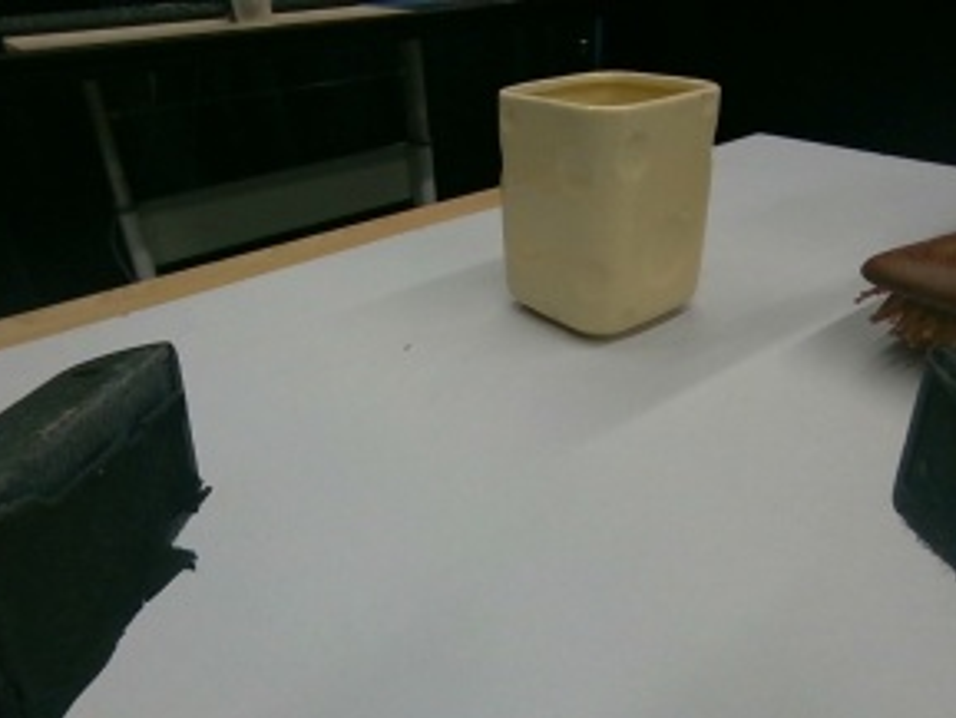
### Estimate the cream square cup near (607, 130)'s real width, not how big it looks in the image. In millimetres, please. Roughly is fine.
96 mm

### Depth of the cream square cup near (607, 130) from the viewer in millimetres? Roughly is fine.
293 mm

